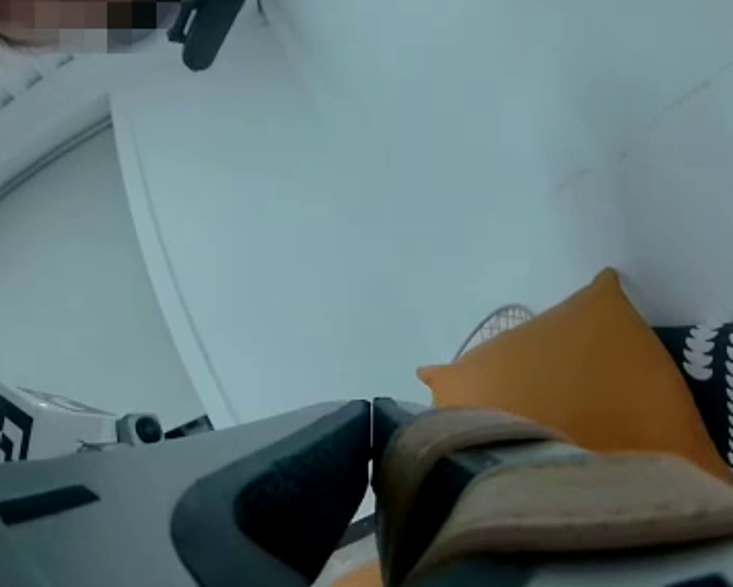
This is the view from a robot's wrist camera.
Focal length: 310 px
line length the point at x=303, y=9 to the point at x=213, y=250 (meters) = 1.31
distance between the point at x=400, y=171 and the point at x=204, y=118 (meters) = 1.25
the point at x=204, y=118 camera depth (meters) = 1.49
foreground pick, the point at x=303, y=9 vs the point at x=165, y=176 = point at x=303, y=9
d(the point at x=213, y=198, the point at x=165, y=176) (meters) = 0.33
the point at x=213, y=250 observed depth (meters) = 1.45
